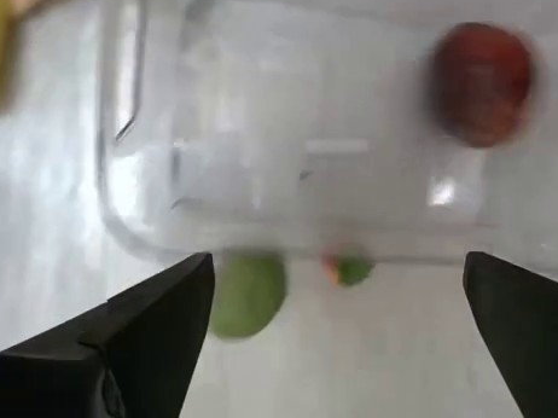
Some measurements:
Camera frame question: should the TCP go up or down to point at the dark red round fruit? up
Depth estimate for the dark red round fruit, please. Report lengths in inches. approximately 9.5 inches
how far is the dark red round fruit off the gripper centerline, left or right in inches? right by 4.0 inches
